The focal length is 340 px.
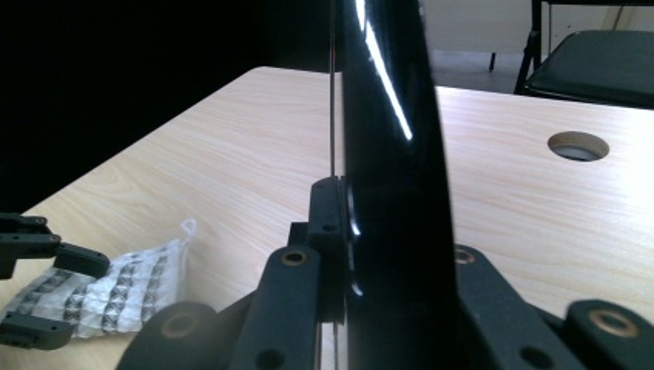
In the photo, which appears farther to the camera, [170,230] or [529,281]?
[170,230]

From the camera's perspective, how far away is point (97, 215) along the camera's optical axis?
398 millimetres

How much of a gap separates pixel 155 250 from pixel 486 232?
287 mm

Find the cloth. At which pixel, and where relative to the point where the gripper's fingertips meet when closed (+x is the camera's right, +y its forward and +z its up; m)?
(124,295), offset (-0.170, 0.153, -0.082)

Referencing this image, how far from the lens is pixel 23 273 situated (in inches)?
13.68

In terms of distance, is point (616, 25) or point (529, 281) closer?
point (529, 281)

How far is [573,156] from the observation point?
323mm

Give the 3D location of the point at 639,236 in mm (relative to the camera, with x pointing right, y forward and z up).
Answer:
(231, 246, -38)

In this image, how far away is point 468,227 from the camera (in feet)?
0.924

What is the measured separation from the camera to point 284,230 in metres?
0.319

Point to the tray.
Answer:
[389, 154]

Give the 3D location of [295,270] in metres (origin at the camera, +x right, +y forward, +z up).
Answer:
(-0.006, 0.069, -0.018)

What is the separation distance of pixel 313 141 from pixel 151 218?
20.8 centimetres

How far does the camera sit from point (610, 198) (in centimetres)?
27.5

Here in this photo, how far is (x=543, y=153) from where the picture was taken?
32.6 cm

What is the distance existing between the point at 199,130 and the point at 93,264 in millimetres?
270

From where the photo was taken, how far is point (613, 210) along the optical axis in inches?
10.46

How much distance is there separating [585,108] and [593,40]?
2.452 feet

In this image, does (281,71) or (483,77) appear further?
(483,77)
